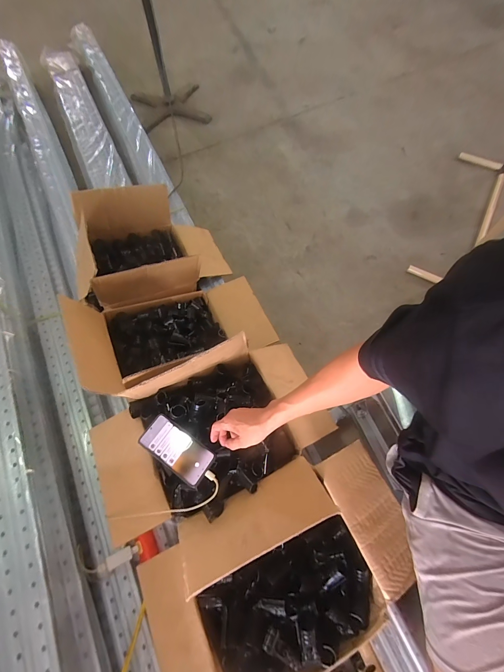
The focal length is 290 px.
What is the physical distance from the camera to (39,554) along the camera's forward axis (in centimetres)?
61.4

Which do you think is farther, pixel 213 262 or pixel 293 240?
pixel 293 240

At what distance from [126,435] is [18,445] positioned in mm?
289

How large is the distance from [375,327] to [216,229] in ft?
2.572

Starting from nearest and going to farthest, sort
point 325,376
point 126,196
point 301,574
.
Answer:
point 325,376
point 301,574
point 126,196

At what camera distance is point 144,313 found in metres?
0.876

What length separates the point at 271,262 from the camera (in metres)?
1.236

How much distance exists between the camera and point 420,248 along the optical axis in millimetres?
1250

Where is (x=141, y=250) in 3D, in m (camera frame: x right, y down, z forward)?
(-0.377, -0.292, 0.987)

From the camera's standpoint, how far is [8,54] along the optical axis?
1606 millimetres

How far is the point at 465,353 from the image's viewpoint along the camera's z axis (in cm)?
20.2

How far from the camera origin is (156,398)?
671 mm

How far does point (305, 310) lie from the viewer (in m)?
1.142

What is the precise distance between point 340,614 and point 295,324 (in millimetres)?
808

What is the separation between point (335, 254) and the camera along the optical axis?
1237mm

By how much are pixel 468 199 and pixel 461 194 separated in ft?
0.133

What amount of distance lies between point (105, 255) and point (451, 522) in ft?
3.493

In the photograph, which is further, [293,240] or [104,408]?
[293,240]

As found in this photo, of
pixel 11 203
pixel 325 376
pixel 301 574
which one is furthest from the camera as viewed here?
pixel 11 203

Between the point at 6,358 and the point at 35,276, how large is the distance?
0.455 metres

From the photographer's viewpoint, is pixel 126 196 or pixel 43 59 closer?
pixel 126 196

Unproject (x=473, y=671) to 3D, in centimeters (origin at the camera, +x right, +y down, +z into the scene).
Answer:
(28.3, 42.9, 37.2)

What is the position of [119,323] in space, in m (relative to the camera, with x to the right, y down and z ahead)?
(-0.353, -0.033, 0.774)
